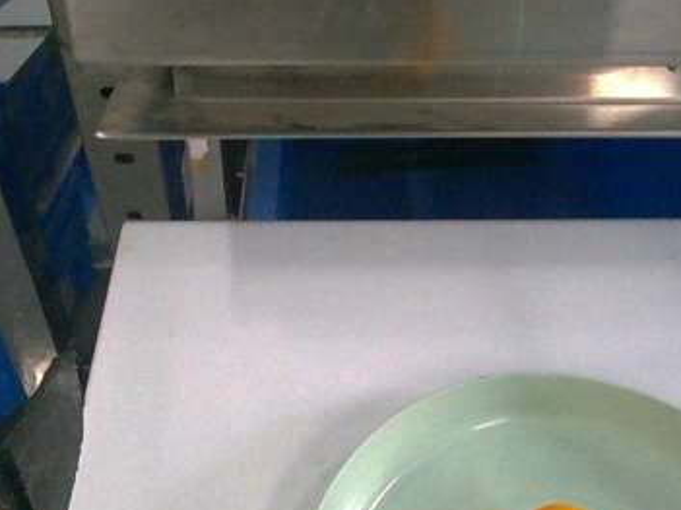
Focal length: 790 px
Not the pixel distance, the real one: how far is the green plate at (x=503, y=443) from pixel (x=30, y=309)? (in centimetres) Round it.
approx 38 cm
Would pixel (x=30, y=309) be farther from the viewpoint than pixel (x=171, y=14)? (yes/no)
Yes.
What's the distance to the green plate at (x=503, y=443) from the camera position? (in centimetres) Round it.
Its depth is about 30 cm.
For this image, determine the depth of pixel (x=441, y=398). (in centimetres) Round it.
Looks like 30 cm.
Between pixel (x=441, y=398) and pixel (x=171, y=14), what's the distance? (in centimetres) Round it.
Somewhere around 17 cm.
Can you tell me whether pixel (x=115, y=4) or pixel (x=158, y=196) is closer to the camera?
Should be pixel (x=115, y=4).
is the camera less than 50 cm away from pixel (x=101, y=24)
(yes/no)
Yes.
